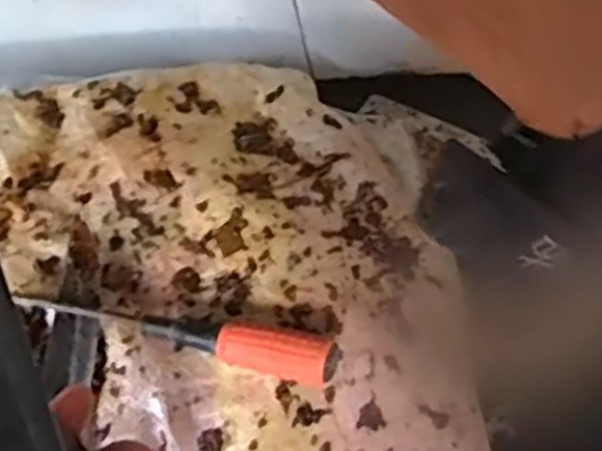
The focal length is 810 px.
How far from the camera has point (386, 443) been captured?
41.9 centimetres

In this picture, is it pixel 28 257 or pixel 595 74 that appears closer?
pixel 595 74

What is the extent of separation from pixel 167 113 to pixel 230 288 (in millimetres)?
140

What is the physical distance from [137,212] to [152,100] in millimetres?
87

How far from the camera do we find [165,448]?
1.362 feet

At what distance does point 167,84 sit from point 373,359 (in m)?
0.234

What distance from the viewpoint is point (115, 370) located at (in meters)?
0.434

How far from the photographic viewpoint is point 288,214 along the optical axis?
1.554 ft

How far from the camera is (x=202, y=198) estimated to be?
49.5 centimetres

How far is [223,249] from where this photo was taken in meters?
0.470

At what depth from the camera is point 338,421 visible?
1.386 feet

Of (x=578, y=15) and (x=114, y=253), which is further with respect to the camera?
(x=114, y=253)

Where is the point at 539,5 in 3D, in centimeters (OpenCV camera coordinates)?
(5.6, -5.2, 18.3)

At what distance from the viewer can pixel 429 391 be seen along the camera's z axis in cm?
42.7

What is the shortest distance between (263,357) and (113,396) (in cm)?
7.6

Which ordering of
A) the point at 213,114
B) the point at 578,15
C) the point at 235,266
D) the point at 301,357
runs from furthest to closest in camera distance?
the point at 213,114 > the point at 235,266 > the point at 301,357 > the point at 578,15

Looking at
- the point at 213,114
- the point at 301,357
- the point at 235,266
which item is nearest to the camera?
the point at 301,357

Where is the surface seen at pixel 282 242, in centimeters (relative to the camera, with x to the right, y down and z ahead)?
(-0.9, 0.9, 46.3)

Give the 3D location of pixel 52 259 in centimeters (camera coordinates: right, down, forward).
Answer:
(-13.1, 1.7, 47.6)

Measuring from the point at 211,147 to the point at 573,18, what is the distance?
0.350m

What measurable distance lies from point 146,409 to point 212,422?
1.26 inches

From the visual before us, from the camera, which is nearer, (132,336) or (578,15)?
(578,15)

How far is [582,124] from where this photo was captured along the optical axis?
21.2cm
